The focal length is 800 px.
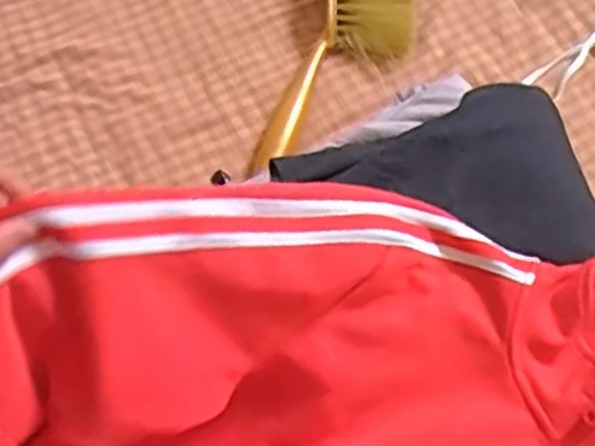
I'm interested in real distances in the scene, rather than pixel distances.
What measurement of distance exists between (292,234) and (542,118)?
0.235m

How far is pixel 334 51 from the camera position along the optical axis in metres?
0.751

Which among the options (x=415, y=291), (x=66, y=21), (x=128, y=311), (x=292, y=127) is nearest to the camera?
(x=128, y=311)

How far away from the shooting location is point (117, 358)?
49.4 centimetres

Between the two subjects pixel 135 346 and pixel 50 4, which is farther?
pixel 50 4

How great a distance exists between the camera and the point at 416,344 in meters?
0.542

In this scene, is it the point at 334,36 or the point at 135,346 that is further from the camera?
the point at 334,36

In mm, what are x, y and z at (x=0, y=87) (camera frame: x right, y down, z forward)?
(-286, -131, 782)

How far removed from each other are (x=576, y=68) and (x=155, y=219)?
1.462 ft

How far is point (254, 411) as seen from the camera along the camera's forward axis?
1.828ft

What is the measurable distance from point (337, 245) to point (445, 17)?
0.333 m

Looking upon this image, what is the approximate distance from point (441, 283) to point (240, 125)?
0.902 feet

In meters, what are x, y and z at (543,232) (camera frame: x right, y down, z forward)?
(0.181, 0.007, 0.579)

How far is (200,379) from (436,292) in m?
0.169

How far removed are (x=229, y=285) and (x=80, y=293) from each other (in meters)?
0.094

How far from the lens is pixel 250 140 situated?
2.394 ft

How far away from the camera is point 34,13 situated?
32.13 inches

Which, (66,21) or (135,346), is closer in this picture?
(135,346)

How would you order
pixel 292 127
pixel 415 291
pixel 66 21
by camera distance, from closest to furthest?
pixel 415 291, pixel 292 127, pixel 66 21

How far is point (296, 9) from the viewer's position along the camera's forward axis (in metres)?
0.798

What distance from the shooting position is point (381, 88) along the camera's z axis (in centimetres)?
74.5

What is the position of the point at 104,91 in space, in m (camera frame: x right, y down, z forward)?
(-0.184, -0.126, 0.770)

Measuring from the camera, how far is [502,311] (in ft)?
1.777
